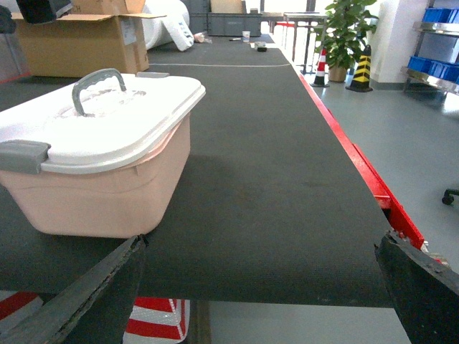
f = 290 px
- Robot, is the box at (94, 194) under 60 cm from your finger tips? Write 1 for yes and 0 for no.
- 1
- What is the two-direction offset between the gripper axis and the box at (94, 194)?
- left by 18.2 cm and down by 12.2 cm
